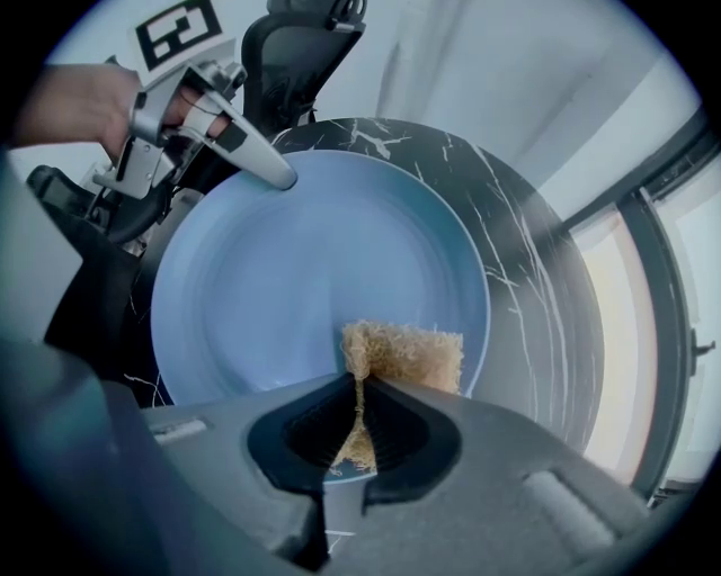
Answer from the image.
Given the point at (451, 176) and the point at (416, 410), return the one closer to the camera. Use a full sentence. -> Between the point at (451, 176) and the point at (416, 410), the one more in the foreground is the point at (416, 410).
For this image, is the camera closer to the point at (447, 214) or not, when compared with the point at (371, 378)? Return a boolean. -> false
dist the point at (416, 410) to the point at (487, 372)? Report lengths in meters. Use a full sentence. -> In the real scene, the point at (416, 410) and the point at (487, 372) are separated by 0.109 m, point to point.
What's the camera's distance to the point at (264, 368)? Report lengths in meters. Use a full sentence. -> The distance between the lens and the point at (264, 368) is 0.109 m.
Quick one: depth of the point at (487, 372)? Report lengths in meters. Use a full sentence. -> The camera is separated from the point at (487, 372) by 0.122 m.
